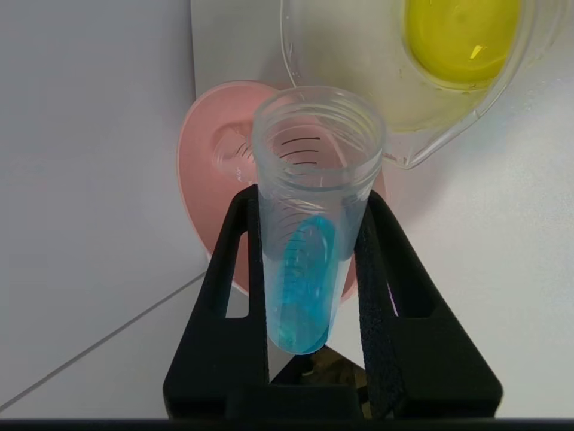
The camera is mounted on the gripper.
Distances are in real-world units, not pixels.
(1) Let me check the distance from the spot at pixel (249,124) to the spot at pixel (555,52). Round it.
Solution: It comes to 18 centimeters.
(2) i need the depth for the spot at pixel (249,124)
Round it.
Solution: The spot at pixel (249,124) sits about 27 centimeters away.
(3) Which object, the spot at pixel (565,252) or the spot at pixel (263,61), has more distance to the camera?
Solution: It's the spot at pixel (263,61).
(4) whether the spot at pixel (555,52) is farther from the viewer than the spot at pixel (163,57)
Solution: No.
